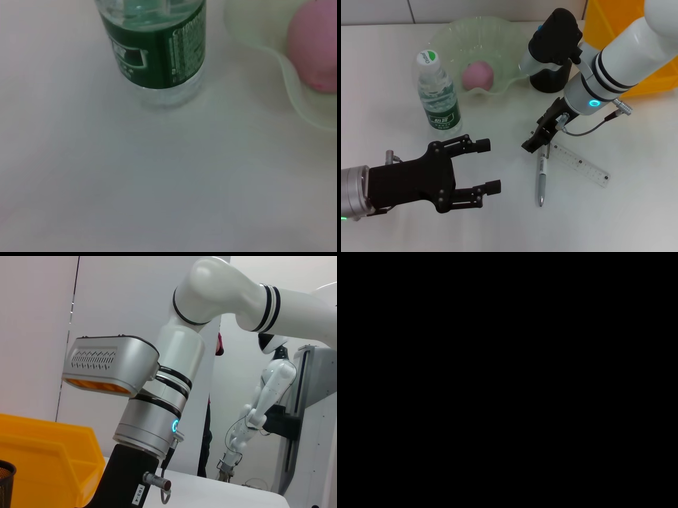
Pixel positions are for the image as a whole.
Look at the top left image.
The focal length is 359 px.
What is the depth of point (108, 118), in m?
0.257
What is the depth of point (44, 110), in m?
0.263
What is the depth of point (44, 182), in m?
0.240
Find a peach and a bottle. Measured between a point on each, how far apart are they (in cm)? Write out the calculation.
Peach: at (332, 48), depth ≈ 21.8 cm
Bottle: at (156, 48), depth ≈ 19.6 cm
Difference across the image ≈ 10.4 cm
Depth difference = 21.8 - 19.6 = 2.2 cm
Straight-line distance = √(difference across the image² + depth difference²) = √(10.4² + 2.2²) = 10.6 cm
